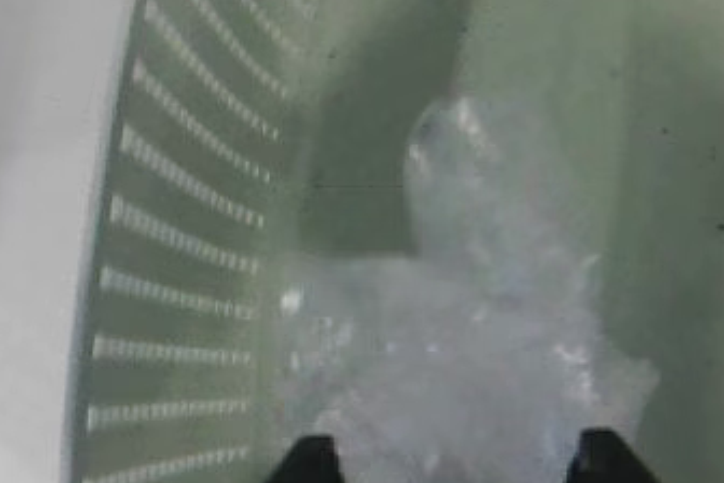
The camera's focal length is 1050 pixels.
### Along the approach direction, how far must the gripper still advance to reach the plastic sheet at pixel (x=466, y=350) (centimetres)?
11.8

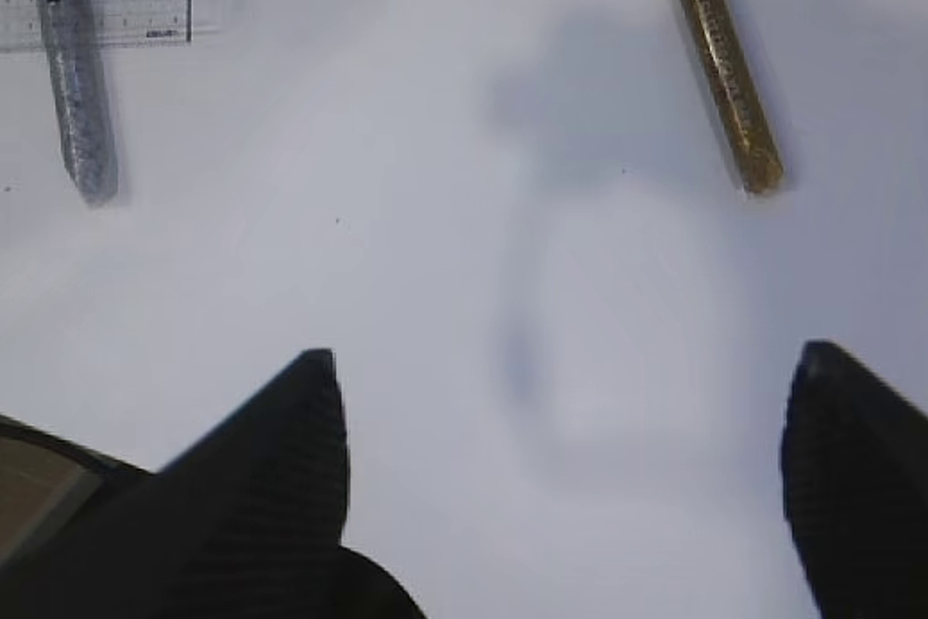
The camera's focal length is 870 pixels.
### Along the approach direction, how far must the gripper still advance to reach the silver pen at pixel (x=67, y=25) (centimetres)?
21.7

